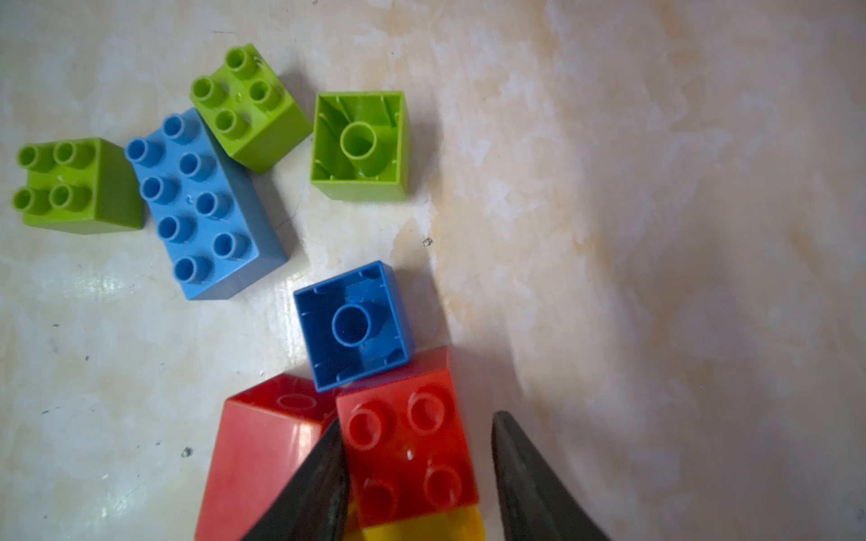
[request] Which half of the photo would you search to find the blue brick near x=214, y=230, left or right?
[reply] Left.
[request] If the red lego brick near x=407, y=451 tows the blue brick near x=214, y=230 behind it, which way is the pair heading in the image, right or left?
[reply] Right.
